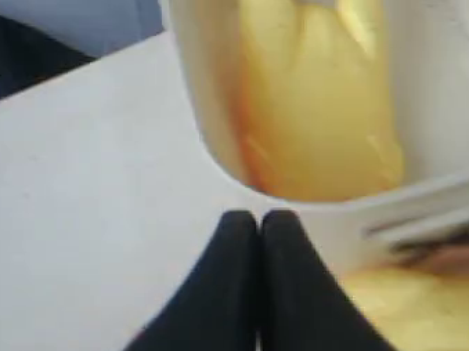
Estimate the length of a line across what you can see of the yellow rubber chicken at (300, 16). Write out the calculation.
Real size ≈ 7.3 cm
Edge pixels: (239, 25), (380, 6)
Size in pixels = √((380 − 239)² + (25 − 6)²) = 142 px
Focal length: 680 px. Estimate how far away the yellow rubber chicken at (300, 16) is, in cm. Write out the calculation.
Depth = focal length × real size ÷ size in pixels = 680 × 7.3 ÷ 142 = 35.0 cm
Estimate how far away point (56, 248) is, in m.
0.399
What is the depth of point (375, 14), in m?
0.349
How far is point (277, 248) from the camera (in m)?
0.100
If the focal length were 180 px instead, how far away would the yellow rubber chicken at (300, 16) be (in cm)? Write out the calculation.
Depth = focal length × real size ÷ size in pixels = 180 × 7.3 ÷ 142 = 9.3 cm
